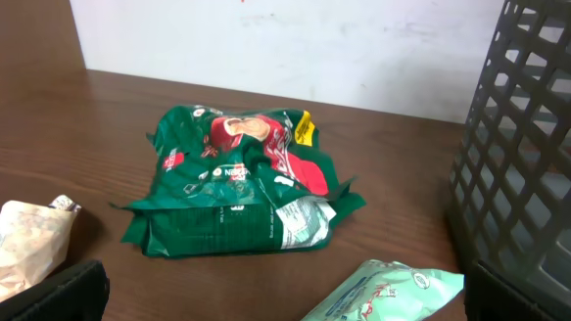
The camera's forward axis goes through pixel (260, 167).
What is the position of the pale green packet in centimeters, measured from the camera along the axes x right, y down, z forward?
(8.8, 8.7, 21.5)

